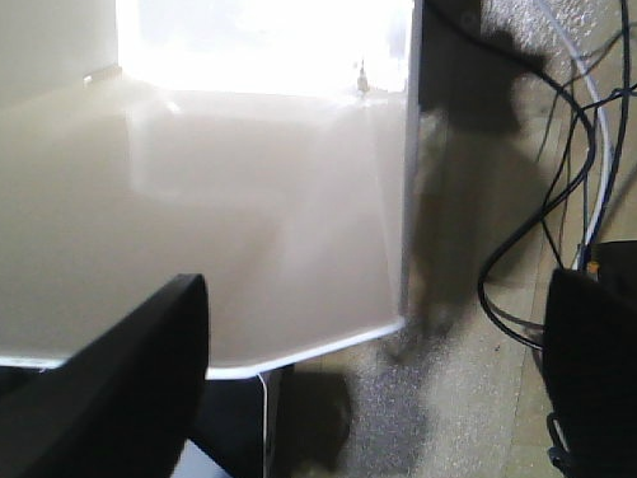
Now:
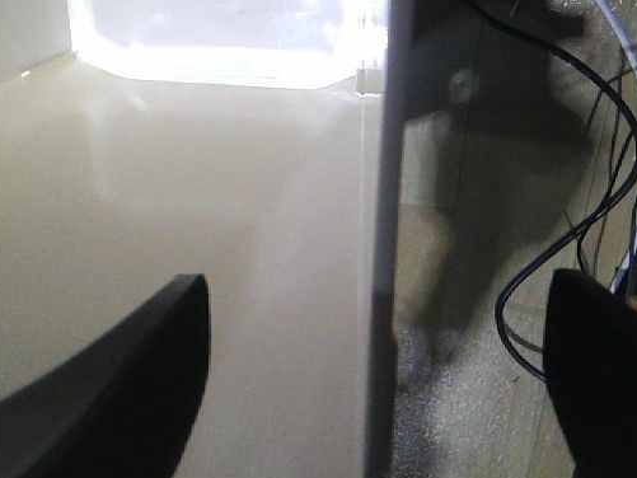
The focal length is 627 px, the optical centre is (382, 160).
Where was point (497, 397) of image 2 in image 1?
[482, 365]
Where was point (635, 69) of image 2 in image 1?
[583, 75]
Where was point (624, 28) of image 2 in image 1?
[573, 42]
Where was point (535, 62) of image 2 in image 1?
[504, 71]
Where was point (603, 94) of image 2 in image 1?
[559, 96]
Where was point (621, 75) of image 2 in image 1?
[572, 81]
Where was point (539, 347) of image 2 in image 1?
[516, 317]
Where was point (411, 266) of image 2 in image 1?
hidden
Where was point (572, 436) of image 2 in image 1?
on the gripper
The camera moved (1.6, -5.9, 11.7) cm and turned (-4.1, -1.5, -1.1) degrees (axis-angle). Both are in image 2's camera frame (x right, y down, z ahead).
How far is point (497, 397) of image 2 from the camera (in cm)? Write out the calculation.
Same point in image 1: (482, 365)
Lens distortion: small
With the camera's turn undone = (482, 365) rotated by (4.1, 1.5, 1.1) degrees = (493, 319)
Shift in y = 319 − 397 = -78 px
Pixels from centre = 319 − 160 = 159 px
Depth = (focal length × move down − pixels from centre × move ahead) ÷ shift = (627 × (-5.9) − 159 × 11.7) ÷ (-78) = (-3699.3 − 1860.3) ÷ (-78) = -5559.6 ÷ (-78) = 71.3 cm
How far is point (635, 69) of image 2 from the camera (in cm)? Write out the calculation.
Same point in image 1: (583, 75)
Lens distortion: small
With the camera's turn undone = (583, 75) rotated by (4.1, 1.5, 1.1) degrees = (606, 32)
Shift in y = 32 − 69 = -37 px
Pixels from centre = 32 − 160 = -128 px
Depth = (focal length × move down − pixels from centre × move ahead) ÷ shift = (627 × (-5.9) − (-128) × 11.7) ÷ (-37) = (-3699.3 − (-1497.6)) ÷ (-37) = -2201.7 ÷ (-37) = 59.5 cm
